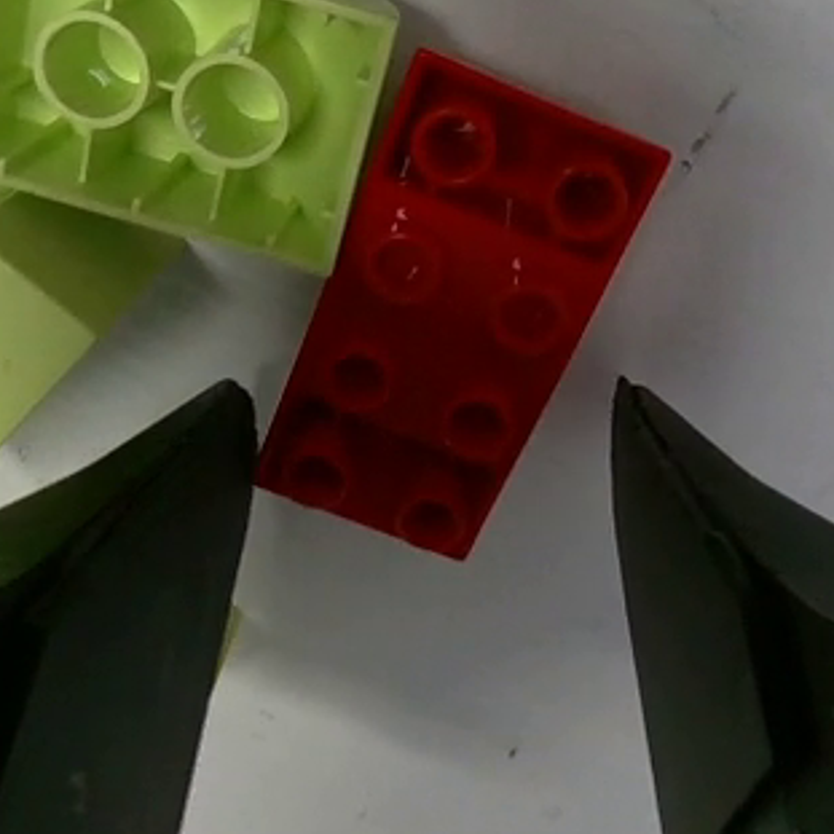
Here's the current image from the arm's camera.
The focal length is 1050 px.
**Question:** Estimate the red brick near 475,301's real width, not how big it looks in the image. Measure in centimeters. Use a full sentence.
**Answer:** The real width of the red brick near 475,301 is roughly 3.1 cm.

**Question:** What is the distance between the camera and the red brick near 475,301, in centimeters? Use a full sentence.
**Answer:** The camera's distance to the red brick near 475,301 comes out to 12.7 cm.

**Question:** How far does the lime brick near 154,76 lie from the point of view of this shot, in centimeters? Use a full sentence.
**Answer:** Seen from the camera, the lime brick near 154,76 lies at a depth of 11.7 cm.

